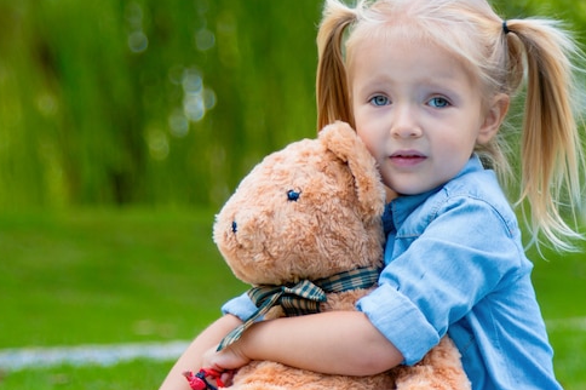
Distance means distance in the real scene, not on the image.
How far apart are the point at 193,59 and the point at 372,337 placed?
1083 cm

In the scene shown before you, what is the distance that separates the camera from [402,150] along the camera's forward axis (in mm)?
2458

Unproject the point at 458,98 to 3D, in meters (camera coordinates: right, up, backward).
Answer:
(0.40, 0.23, -2.48)

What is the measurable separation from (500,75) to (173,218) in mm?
10780

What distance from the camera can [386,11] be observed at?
2538 millimetres

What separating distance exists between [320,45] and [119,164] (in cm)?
1038

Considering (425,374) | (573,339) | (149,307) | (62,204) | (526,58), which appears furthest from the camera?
(62,204)

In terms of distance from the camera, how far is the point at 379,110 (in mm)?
2503

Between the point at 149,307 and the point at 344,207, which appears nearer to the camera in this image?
the point at 344,207

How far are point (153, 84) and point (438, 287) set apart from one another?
1095cm

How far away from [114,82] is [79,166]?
1.23 m

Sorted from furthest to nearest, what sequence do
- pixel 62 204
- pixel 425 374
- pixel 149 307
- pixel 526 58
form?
pixel 62 204, pixel 149 307, pixel 526 58, pixel 425 374

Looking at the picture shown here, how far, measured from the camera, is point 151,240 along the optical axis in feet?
41.5

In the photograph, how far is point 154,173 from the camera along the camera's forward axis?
13.5 metres

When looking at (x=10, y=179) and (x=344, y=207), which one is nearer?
(x=344, y=207)

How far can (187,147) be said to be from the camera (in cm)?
1325

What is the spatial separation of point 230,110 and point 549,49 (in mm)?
10624

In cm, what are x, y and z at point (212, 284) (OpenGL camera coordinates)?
(-94, -104, -1202)

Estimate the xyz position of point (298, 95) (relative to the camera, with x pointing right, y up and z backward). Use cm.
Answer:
(7, 125, -1281)

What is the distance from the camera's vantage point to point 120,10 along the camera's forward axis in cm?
1201

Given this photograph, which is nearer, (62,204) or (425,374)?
(425,374)

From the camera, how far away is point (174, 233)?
12.9m

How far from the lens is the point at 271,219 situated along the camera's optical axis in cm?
232
